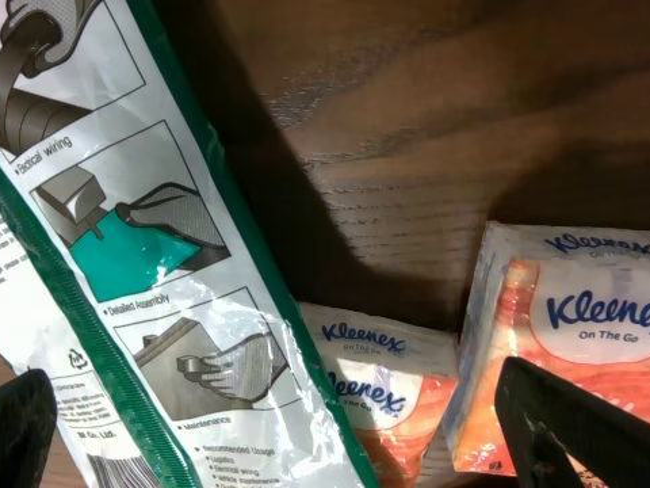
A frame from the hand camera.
Prompt: Is the Kleenex packs located at x=595, y=312 sitting left or right of the fingertips?
Response: right

